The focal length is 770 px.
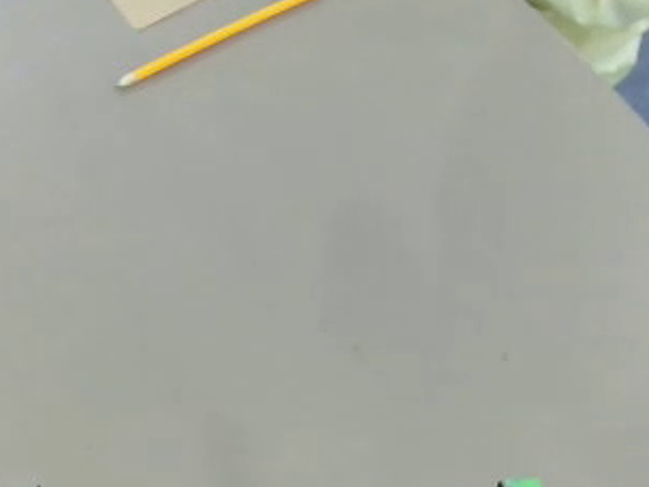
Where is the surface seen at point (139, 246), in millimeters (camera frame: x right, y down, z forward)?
(-114, 1, 471)

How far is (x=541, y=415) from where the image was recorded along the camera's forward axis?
44.3cm

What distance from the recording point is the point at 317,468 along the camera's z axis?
0.423m

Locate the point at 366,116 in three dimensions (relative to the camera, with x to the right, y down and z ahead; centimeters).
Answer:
(2.8, -8.6, 52.0)

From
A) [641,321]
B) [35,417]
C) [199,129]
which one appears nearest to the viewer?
[35,417]

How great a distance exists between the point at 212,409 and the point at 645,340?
27.5 centimetres

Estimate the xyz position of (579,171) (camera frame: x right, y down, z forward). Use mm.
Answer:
(176, -50, 515)

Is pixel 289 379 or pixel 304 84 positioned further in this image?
pixel 304 84

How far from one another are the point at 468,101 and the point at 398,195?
0.093 meters

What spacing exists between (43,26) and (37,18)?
0.037 ft

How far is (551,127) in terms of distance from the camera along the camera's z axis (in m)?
0.528

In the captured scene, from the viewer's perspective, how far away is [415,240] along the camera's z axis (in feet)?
1.590

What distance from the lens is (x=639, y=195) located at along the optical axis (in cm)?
51.1

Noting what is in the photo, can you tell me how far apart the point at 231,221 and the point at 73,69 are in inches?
6.64

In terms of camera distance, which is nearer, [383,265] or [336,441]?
[336,441]

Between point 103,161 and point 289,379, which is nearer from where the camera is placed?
point 289,379

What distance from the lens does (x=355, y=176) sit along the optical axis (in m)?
0.501

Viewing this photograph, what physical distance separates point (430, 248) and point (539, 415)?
0.123m

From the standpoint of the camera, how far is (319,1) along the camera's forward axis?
561 mm

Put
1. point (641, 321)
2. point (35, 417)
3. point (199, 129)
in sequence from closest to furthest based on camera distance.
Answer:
point (35, 417) < point (641, 321) < point (199, 129)

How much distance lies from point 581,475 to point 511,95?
10.44 inches

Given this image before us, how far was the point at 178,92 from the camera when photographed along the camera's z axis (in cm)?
52.0

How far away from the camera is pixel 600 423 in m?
0.443
